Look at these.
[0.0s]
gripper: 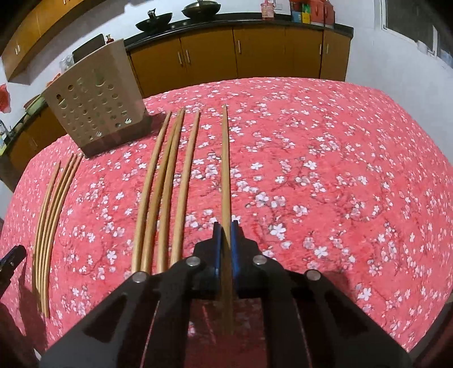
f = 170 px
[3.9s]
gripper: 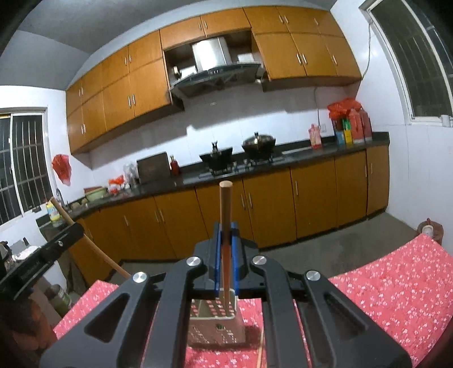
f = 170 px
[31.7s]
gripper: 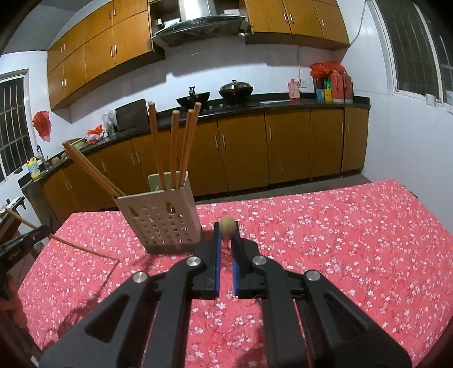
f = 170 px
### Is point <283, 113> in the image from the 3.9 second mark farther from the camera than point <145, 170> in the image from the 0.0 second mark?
yep

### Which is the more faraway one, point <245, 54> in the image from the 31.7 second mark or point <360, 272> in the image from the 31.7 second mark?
point <245, 54> in the image from the 31.7 second mark

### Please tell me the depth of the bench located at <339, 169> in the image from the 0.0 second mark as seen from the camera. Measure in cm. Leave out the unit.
15

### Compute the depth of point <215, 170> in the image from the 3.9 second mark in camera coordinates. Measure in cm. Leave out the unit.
156

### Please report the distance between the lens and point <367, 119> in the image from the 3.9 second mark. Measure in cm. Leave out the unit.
128

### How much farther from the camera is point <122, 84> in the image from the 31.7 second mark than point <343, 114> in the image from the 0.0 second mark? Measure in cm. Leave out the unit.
131

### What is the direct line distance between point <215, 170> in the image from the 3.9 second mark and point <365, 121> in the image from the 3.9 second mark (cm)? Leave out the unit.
165

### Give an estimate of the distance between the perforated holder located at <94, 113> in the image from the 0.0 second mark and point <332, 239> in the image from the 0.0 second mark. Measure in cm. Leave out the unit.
30

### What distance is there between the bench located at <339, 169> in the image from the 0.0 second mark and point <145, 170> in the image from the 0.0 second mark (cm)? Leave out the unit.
21

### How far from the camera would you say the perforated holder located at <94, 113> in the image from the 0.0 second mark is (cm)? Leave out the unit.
17

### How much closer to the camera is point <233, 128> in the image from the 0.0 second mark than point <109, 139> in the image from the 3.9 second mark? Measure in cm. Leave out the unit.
163

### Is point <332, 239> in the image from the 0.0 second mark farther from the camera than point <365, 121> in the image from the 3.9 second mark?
nope

